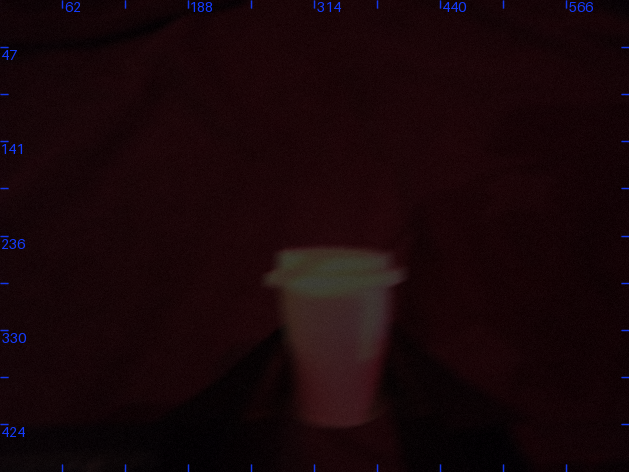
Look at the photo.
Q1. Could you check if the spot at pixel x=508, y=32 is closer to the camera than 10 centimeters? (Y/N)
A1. N

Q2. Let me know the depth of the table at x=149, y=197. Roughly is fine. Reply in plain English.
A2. Roughly 25 centimeters.

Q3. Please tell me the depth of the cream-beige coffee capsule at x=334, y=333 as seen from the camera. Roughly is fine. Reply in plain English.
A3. 10 centimeters from the camera.

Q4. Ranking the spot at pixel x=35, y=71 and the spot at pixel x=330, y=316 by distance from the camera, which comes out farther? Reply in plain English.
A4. The spot at pixel x=35, y=71 is the more distant one.

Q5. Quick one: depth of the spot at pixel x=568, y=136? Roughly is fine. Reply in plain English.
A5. It's about 27 centimeters away.

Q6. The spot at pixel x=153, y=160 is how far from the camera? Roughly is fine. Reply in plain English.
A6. It's about 26 centimeters away.

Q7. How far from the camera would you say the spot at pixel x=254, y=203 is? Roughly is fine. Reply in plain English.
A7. It's roughly 25 centimeters from the lens.

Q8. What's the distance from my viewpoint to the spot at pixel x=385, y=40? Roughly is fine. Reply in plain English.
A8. Approximately 29 centimeters.

